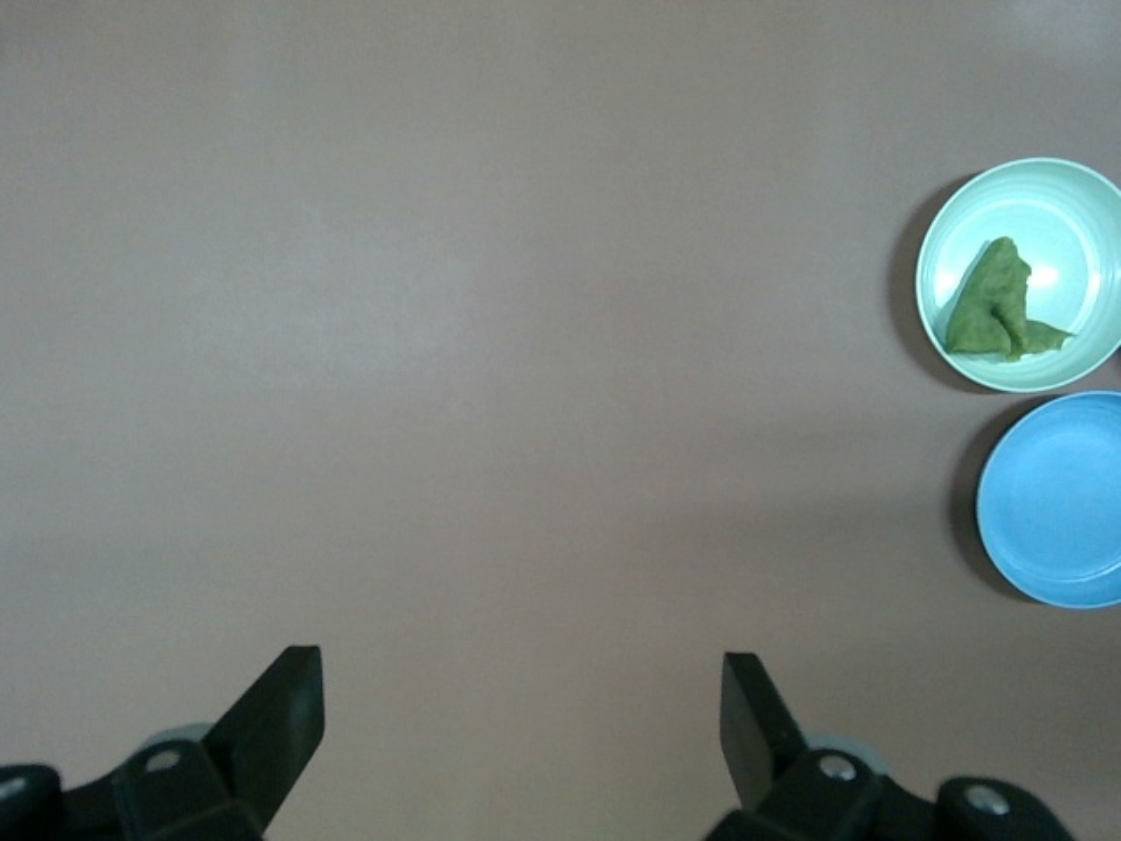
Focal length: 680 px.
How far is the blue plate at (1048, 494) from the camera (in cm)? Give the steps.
Physical span ≈ 18.1 cm
Edges: (1049, 403), (1049, 601)
Span in the image = 601 − 403 = 198 px
Depth = focal length × physical span / span in the image = 680 × 18.1 / 198 = 62.2 cm
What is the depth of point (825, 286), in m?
0.609
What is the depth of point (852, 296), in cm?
60.9
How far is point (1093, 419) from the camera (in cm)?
60.7
